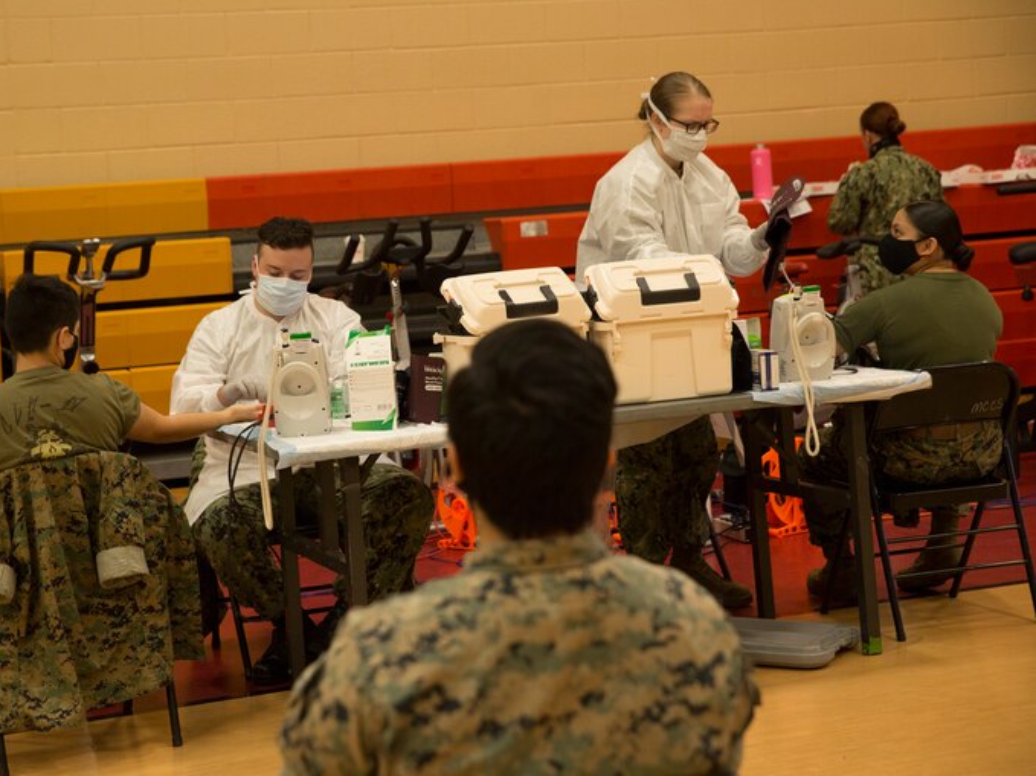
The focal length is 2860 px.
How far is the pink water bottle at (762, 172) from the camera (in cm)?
1378.5
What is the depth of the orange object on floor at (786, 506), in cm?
1110.5
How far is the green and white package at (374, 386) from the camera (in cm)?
729.5
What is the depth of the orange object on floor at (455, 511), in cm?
1107.5
